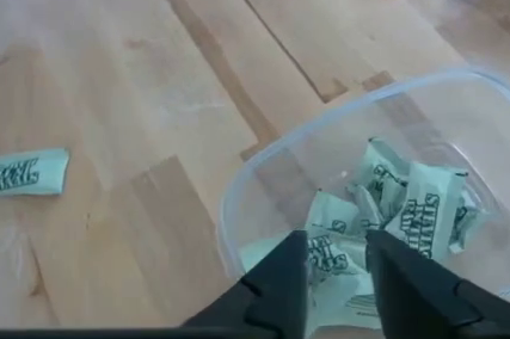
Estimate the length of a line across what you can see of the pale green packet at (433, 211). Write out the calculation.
Actual size: about 2.4 cm
Edge pixels: (403, 204), (454, 217)
Size in pixels = sqrt((454 - 403)^2 + (217 - 204)^2) = 53 px
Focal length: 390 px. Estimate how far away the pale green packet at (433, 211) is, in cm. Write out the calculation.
Distance from the camera = focal length * actual size / size in pixels = 390 * 2.4 / 53 = 17.7 cm
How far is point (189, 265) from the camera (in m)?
0.195
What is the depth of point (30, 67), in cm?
24.5
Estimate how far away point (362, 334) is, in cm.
18.0
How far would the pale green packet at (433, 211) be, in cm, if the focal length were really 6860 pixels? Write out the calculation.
Distance from the camera = focal length * actual size / size in pixels = 6860 * 2.4 / 53 = 310.6 cm
